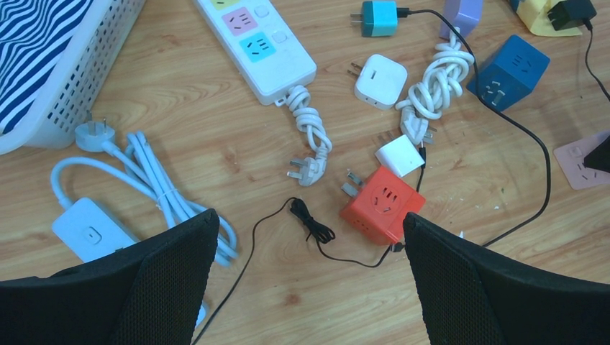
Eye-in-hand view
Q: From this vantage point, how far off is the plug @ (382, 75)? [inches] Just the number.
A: 15.7
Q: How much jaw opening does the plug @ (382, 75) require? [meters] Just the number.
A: 0.062
